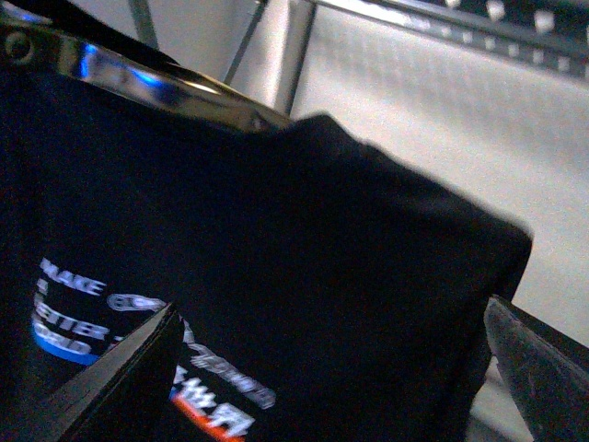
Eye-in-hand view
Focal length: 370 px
Prompt: From the camera, how far is pixel x=282, y=411?
(A) 92.1 cm
(B) 25.3 cm
(C) 48.3 cm
(D) 175.6 cm
Response: (B)

Prompt: From the camera, how far is pixel x=89, y=375?
(A) 7.2 cm
(B) 4.1 cm
Response: (A)

Prompt: From the camera, how far is pixel x=560, y=335?
(A) 7.9 cm
(B) 4.4 cm
(C) 14.1 cm
Response: (A)

Prompt: From the camera, how far is pixel x=526, y=354?
(A) 3.8 cm
(B) 8.3 cm
Response: (B)

Prompt: From the camera, how far is pixel x=496, y=326?
(A) 9.5 cm
(B) 6.5 cm
(C) 13.9 cm
Response: (A)

Prompt: From the camera, how far is pixel x=166, y=354?
(A) 9.0 cm
(B) 2.2 cm
(C) 5.6 cm
(D) 3.5 cm
Response: (A)

